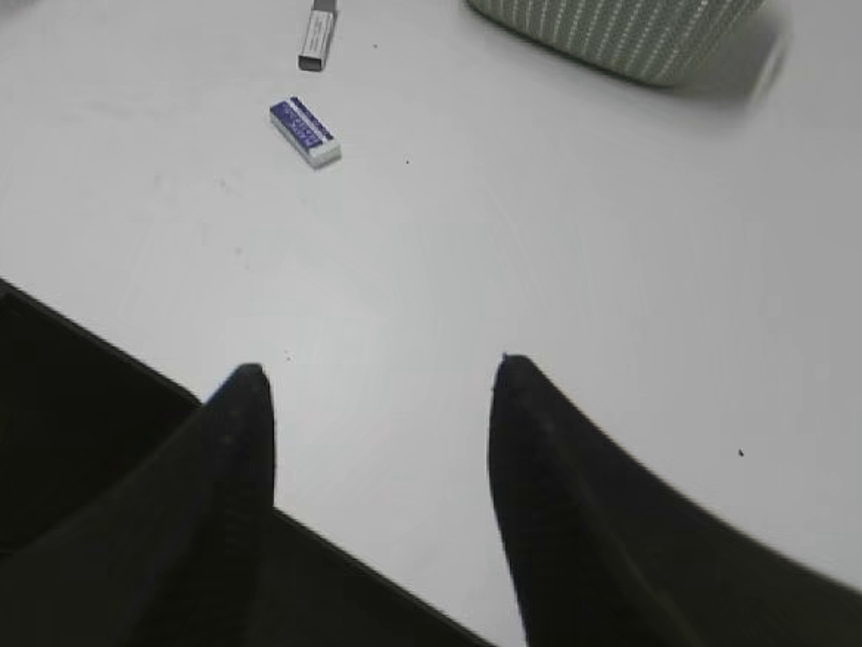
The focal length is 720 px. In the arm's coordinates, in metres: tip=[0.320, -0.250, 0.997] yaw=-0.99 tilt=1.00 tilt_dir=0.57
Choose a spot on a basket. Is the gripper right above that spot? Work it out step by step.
Basket: pixel (612, 8)
Going straight down, the gripper lands at: (372, 604)
Offset right in the picture ~ 0.144 m
Offset up in the picture ~ 0.320 m
Picture right, in the arm's axes = (cos(yaw), sin(yaw)) = (cos(-0.99), sin(-0.99)) = (0.549, -0.836)
Picture up, in the arm's axes = (-sin(yaw), cos(yaw)) = (0.836, 0.549)
Move = offset right * picture right + offset up * picture up = 0.144 * (0.549, -0.836) + 0.320 * (0.836, 0.549) = (0.347, 0.055) m
Goal = tip + move = (0.320, -0.250) + (0.347, 0.055) = (0.667, -0.195) m
Distance to move = sqrt(0.347**2 + 0.055**2) = 0.351 m
Lined up (within 0.02 m)? 0.351 >= 0.02, so no
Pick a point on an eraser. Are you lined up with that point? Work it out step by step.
Eraser: pixel (305, 131)
Going straight down, the gripper lands at: (372, 604)
Offset right in the picture ~ -0.038 m
Offset up in the picture ~ 0.251 m
Picture right, in the arm's axes = (cos(yaw), sin(yaw)) = (cos(-0.99), sin(-0.99)) = (0.549, -0.836)
Picture up, in the arm's axes = (-sin(yaw), cos(yaw)) = (0.836, 0.549)
Move = offset right * picture right + offset up * picture up = -0.038 * (0.549, -0.836) + 0.251 * (0.836, 0.549) = (0.189, 0.170) m
Goal = tip + move = (0.320, -0.250) + (0.189, 0.170) = (0.509, -0.080) m
Distance to move = sqrt(0.189**2 + 0.170**2) = 0.254 m
Lined up (within 0.02 m)? 0.254 >= 0.02, so no
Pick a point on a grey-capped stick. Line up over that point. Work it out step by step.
Grey-capped stick: pixel (317, 31)
Going straight down, the gripper lands at: (372, 604)
Offset right in the picture ~ -0.035 m
Offset up in the picture ~ 0.341 m
Picture right, in the arm's axes = (cos(yaw), sin(yaw)) = (cos(-0.99), sin(-0.99)) = (0.549, -0.836)
Picture up, in the arm's axes = (-sin(yaw), cos(yaw)) = (0.836, 0.549)
Move = offset right * picture right + offset up * picture up = -0.035 * (0.549, -0.836) + 0.341 * (0.836, 0.549) = (0.266, 0.216) m
Goal = tip + move = (0.320, -0.250) + (0.266, 0.216) = (0.586, -0.034) m
Distance to move = sqrt(0.266**2 + 0.216**2) = 0.343 m
Lined up before the move (within 0.02 m)? 0.343 >= 0.02, so no
